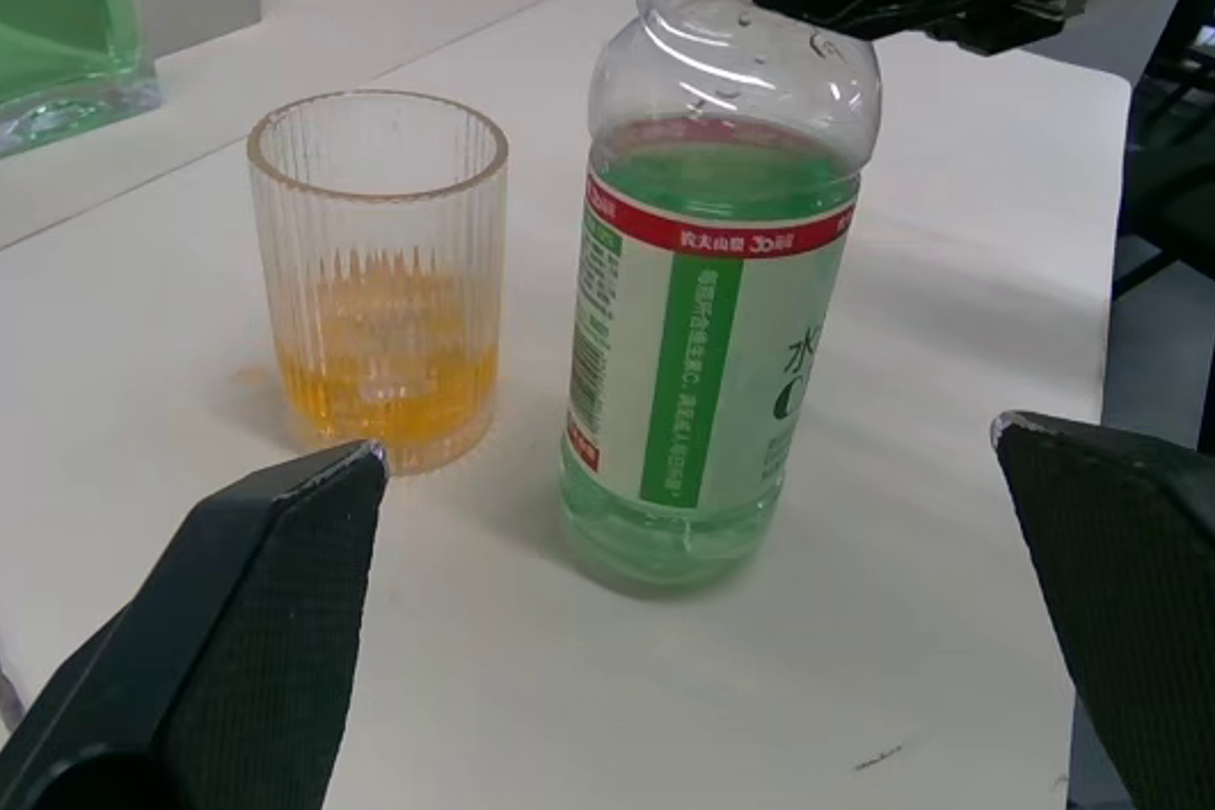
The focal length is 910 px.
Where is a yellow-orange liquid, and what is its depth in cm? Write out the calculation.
Position in the image: (392, 374)
Edge pixels: (282, 367), (495, 367)
Size in pixels = 495 − 282 = 213 px
Actual size ≈ 6.3 cm
Depth = focal length × actual size / size in pixels = 910 × 6.3 / 213 = 26.9 cm
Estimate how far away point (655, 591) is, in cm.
25.9
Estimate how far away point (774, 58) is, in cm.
18.1
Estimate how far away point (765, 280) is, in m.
0.199
